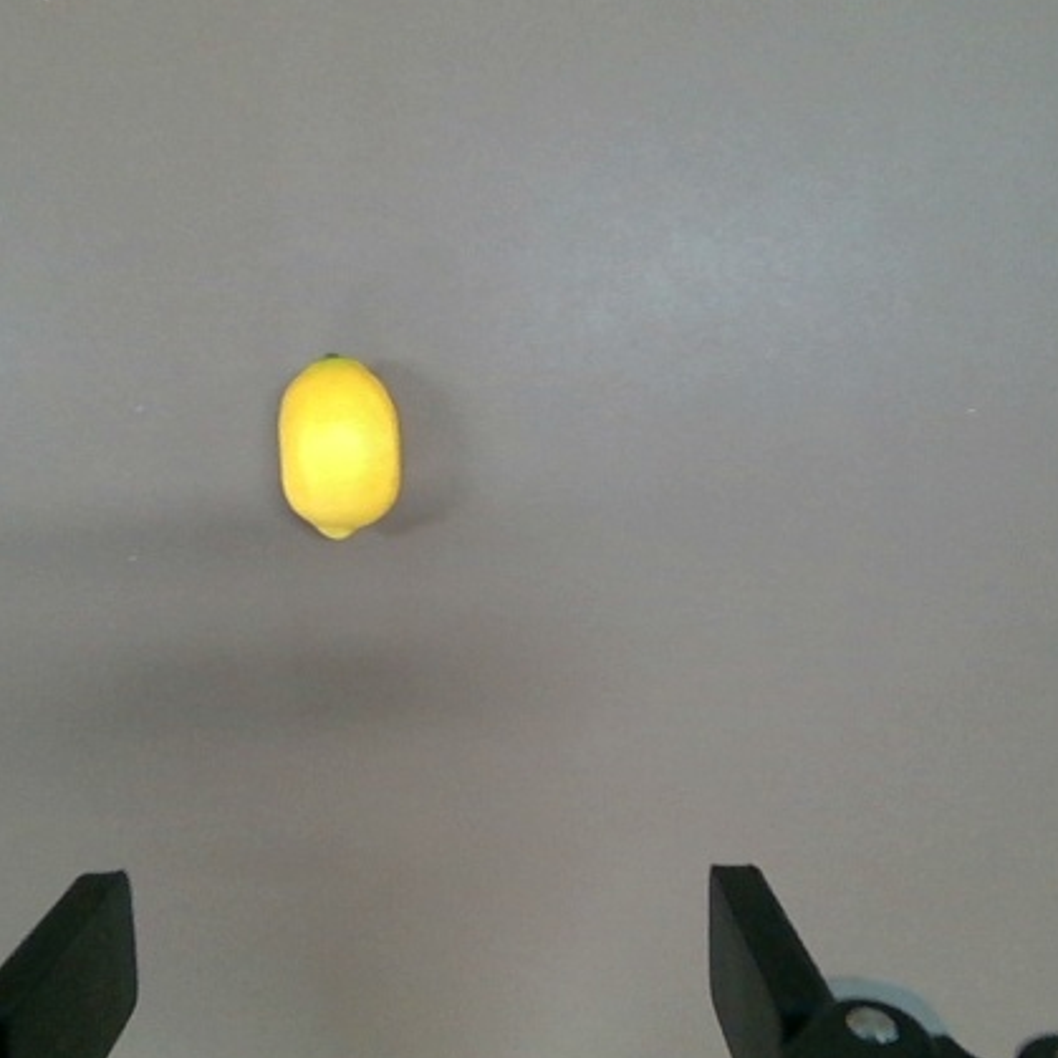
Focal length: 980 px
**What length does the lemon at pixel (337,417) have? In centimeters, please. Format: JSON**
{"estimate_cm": 9.1}

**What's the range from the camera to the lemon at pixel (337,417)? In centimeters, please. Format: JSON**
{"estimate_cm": 46.7}

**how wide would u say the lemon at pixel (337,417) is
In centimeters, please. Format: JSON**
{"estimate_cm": 5.6}

